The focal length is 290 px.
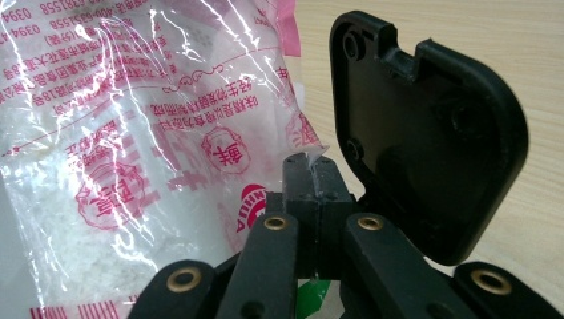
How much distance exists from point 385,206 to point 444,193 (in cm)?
3.9

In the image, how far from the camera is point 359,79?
10.2 cm

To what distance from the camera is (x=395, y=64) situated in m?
0.077

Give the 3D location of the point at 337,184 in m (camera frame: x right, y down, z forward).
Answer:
(0.017, 0.008, 0.090)

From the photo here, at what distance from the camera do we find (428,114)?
0.076 meters

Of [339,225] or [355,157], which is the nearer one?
[339,225]

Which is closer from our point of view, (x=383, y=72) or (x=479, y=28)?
(x=383, y=72)

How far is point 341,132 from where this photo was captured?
0.134 meters

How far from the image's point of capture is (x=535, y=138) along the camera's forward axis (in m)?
0.218

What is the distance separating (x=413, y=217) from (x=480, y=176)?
1.46 inches

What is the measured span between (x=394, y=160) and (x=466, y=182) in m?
0.032

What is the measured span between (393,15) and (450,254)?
1.316 feet

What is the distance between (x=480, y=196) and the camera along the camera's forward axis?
7.0 cm

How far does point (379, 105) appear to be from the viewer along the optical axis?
97 mm

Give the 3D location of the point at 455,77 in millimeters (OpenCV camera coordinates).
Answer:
(38, -18, 62)

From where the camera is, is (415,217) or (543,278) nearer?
(415,217)

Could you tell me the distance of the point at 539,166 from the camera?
8.00 inches
